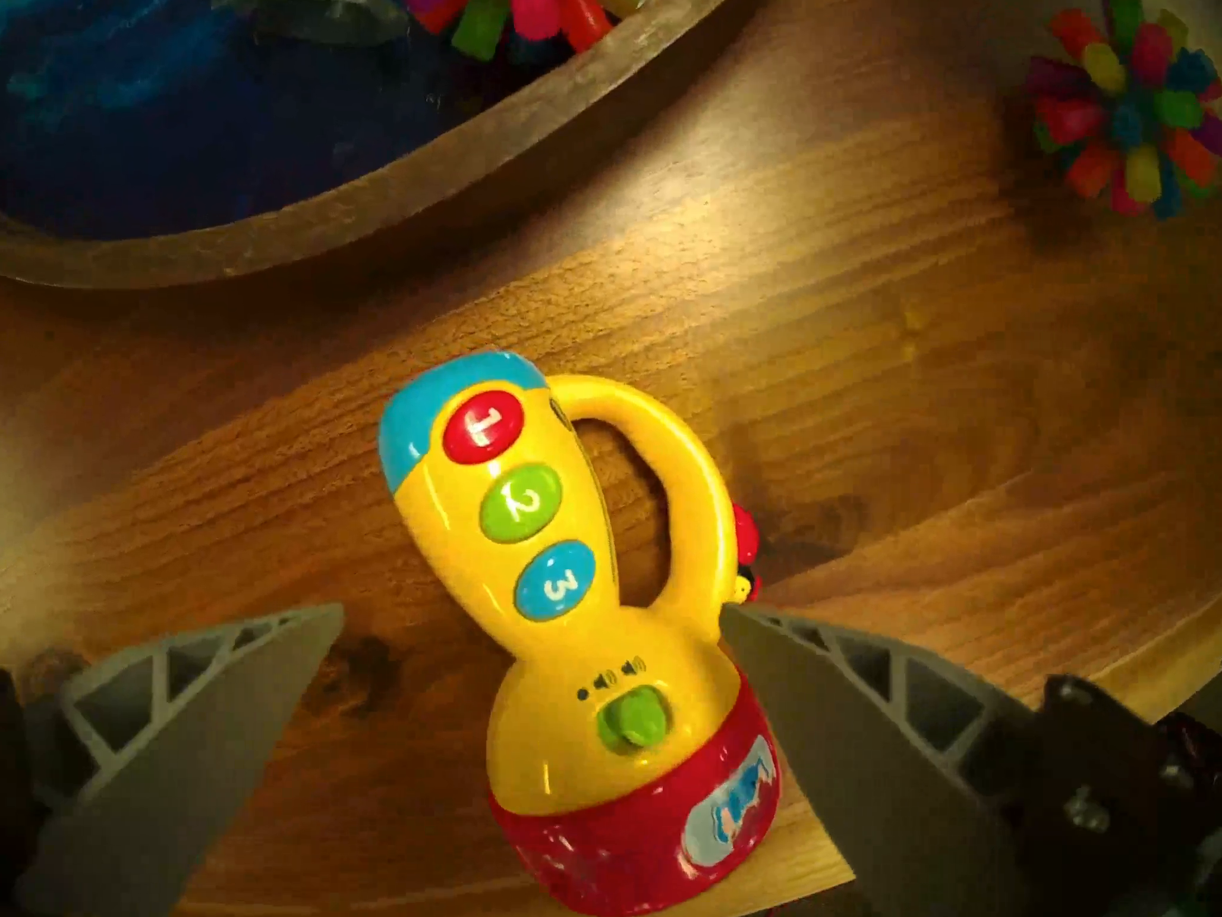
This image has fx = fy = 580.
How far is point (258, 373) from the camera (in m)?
0.199
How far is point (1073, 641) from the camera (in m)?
0.179
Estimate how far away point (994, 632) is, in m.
0.182
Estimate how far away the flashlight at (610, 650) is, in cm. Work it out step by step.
Real size ≈ 13.8 cm
Edges: (516, 355), (690, 897)
Apparent size = √((690 - 516)² + (897 - 355)²) = 569 px
Depth = focal length × real size / apparent size = 580 × 13.8 / 569 = 14.1 cm
